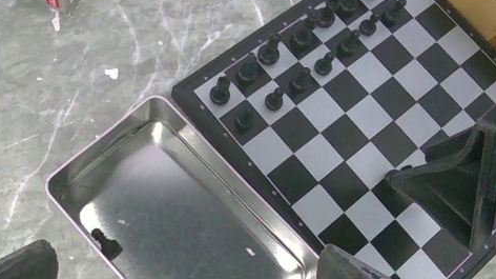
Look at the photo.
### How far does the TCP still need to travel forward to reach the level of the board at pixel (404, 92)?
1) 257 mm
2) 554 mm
1) 257 mm

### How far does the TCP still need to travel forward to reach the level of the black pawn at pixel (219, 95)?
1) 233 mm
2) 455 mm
1) 233 mm

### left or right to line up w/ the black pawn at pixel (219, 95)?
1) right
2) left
1) right

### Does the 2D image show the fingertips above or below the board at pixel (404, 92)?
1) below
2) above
1) below

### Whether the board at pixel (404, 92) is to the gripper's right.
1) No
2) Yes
2) Yes

